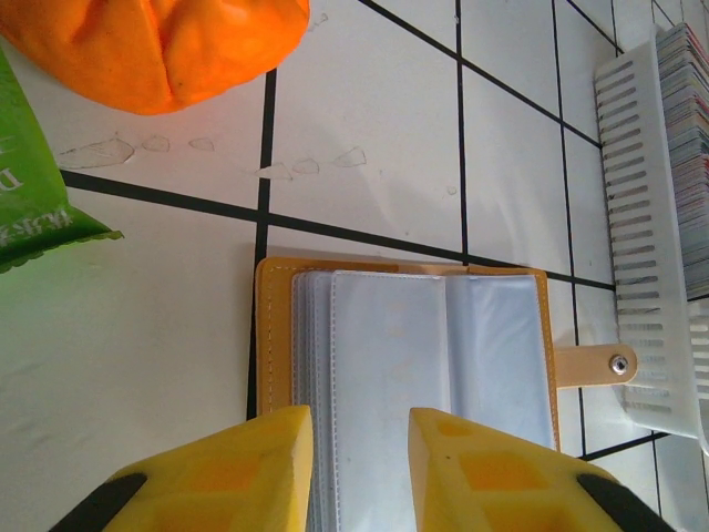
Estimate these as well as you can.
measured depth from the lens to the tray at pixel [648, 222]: 27.1 cm
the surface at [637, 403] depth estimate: 27.0 cm
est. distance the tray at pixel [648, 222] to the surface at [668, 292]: 4.5 cm
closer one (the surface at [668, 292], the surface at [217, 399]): the surface at [217, 399]
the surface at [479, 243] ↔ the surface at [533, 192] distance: 6.3 cm
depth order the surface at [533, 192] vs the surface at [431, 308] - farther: the surface at [533, 192]
